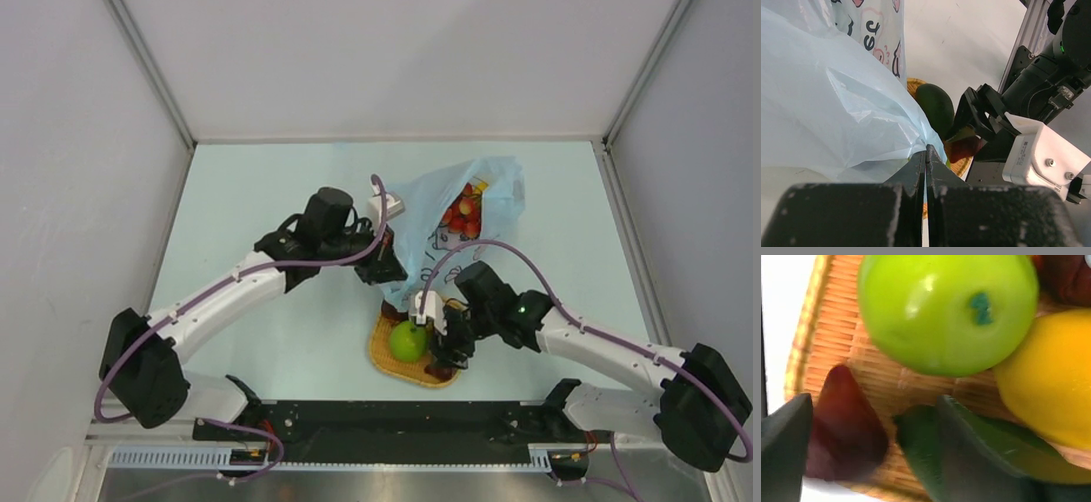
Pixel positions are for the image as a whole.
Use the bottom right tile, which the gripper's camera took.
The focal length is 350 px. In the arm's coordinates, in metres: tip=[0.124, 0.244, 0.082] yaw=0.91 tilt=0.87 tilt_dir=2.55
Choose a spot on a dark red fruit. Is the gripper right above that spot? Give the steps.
Dark red fruit: pixel (845, 429)
Going straight down, the gripper lands at: (882, 388)
Offset right in the picture ≈ -0.013 m
Offset up in the picture ≈ -0.014 m
Picture right, in the arm's axes = (cos(yaw), sin(yaw)) = (cos(0.91), sin(0.91)) = (0.614, 0.790)
Picture up, in the arm's axes = (-sin(yaw), cos(yaw)) = (-0.790, 0.614)
Move = offset right × picture right + offset up × picture up = -0.013 × (0.614, 0.790) + (-0.014) × (-0.790, 0.614) = (0.003, -0.019) m
Target = tip + move = (0.124, 0.244) + (0.003, -0.019) = (0.127, 0.225) m
Distance to move = √(0.003² + (-0.019)²) = 0.019 m
Lined up (within 0.02 m)? 0.019 < 0.02, so yes
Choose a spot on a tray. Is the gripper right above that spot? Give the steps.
Tray: pixel (823, 288)
Going straight down, the gripper lands at: (882, 388)
Offset right in the picture ≈ -0.031 m
Offset up in the picture ≈ 0.057 m
Picture right, in the arm's axes = (cos(yaw), sin(yaw)) = (cos(0.91), sin(0.91)) = (0.614, 0.790)
Picture up, in the arm's axes = (-sin(yaw), cos(yaw)) = (-0.790, 0.614)
Move = offset right × picture right + offset up × picture up = -0.031 × (0.614, 0.790) + 0.057 × (-0.790, 0.614) = (-0.064, 0.011) m
Target = tip + move = (0.124, 0.244) + (-0.064, 0.011) = (0.060, 0.255) m
Distance to move = √((-0.064)² + 0.011²) = 0.065 m
Lined up (within 0.02 m)? 0.065 ≥ 0.02, so no
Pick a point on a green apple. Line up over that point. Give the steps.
Green apple: pixel (948, 288)
Going straight down, the gripper lands at: (882, 388)
Offset right in the picture ≈ 0.031 m
Offset up in the picture ≈ 0.045 m
Picture right, in the arm's axes = (cos(yaw), sin(yaw)) = (cos(0.91), sin(0.91)) = (0.614, 0.790)
Picture up, in the arm's axes = (-sin(yaw), cos(yaw)) = (-0.790, 0.614)
Move = offset right × picture right + offset up × picture up = 0.031 × (0.614, 0.790) + 0.045 × (-0.790, 0.614) = (-0.017, 0.052) m
Target = tip + move = (0.124, 0.244) + (-0.017, 0.052) = (0.107, 0.296) m
Distance to move = √((-0.017)² + 0.052²) = 0.055 m
Already lined up (within 0.02 m)? 0.055 ≥ 0.02, so no
